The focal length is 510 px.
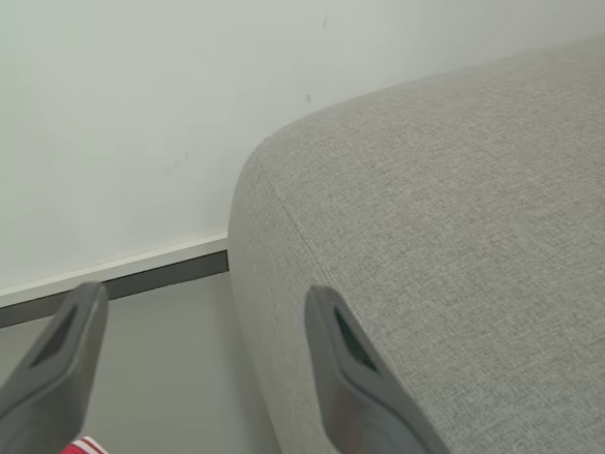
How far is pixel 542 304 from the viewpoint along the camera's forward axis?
23.8cm

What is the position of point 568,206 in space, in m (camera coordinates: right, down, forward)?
(0.131, -0.010, 0.280)

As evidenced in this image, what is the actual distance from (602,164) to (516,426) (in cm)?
16.3

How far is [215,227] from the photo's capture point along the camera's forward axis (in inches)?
30.18

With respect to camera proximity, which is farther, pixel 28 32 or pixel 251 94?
pixel 251 94

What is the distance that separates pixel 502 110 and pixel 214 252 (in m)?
0.50

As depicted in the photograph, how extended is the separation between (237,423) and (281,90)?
16.89 inches

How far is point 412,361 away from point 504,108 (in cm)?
20.7

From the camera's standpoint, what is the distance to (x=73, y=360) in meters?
0.08

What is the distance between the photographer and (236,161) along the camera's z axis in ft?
2.38

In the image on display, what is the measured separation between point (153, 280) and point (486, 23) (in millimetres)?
587

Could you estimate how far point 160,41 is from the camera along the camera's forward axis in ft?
2.00

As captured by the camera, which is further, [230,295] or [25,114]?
[230,295]

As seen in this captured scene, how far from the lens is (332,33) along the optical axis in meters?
0.67

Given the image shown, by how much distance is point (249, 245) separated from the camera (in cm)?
40.3

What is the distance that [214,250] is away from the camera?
2.525ft

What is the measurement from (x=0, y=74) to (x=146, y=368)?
0.42m

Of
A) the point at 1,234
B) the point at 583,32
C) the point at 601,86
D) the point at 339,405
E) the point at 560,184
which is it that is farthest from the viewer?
the point at 583,32

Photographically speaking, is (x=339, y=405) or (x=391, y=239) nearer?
(x=339, y=405)

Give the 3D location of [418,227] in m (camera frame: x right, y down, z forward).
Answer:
(0.063, 0.001, 0.299)

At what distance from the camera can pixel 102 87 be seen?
2.014 ft

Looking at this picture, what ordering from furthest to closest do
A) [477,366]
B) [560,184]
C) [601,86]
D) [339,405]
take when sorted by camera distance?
[601,86] → [560,184] → [477,366] → [339,405]

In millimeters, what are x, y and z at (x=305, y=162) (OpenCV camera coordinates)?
(1, -48, 393)
